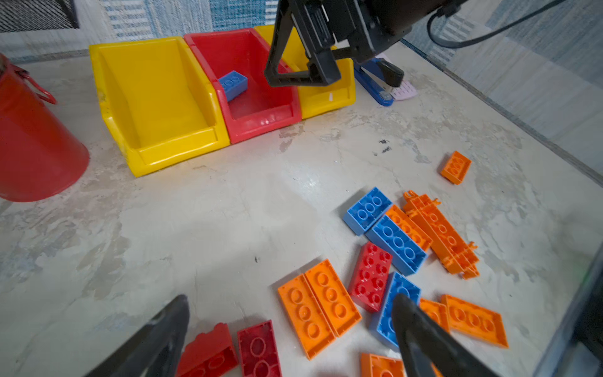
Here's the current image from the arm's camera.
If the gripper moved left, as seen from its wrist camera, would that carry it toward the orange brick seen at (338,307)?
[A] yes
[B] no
B
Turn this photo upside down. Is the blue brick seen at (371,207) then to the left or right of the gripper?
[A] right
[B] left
B
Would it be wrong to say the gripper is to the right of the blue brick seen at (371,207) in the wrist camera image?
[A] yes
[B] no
A
